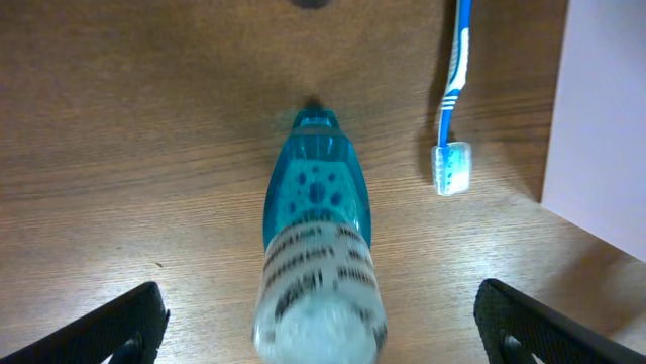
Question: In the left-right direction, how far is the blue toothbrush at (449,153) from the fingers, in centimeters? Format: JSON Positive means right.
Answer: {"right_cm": 8.8}

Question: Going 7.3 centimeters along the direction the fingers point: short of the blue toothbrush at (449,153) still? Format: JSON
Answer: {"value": true}

